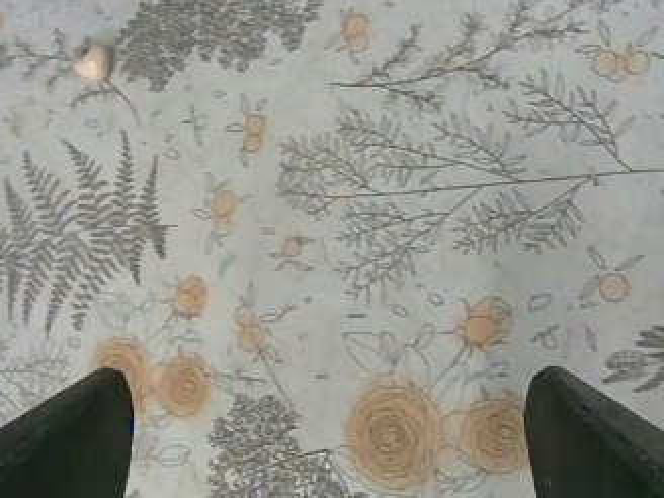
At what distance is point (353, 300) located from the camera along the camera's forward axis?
0.344 meters

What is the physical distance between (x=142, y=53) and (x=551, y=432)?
0.342m

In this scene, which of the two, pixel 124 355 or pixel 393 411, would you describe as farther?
pixel 124 355

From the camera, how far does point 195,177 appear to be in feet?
1.302

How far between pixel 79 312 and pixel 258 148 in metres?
0.127

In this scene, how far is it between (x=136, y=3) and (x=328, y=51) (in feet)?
0.399

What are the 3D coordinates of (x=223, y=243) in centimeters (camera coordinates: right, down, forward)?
(-4.7, -0.2, 38.3)

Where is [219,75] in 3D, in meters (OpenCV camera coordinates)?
(-0.051, -0.078, 0.397)

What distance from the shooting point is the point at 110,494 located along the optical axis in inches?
5.26

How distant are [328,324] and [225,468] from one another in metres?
0.079

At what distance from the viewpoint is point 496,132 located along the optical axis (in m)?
0.320

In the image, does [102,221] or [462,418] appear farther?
[102,221]

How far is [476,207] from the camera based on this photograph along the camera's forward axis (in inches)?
12.60

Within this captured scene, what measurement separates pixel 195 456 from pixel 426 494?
0.365 ft

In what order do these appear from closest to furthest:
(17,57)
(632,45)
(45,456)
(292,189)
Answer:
(45,456), (632,45), (292,189), (17,57)

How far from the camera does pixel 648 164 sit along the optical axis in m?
0.289

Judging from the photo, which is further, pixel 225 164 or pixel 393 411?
pixel 225 164

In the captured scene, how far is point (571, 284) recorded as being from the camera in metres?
0.298

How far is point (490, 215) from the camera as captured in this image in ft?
1.040

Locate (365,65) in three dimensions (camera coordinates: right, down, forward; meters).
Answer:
(0.013, -0.073, 0.355)

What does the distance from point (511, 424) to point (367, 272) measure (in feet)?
0.266

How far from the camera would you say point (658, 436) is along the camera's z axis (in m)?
0.109

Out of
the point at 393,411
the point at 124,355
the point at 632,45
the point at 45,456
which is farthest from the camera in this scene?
the point at 124,355
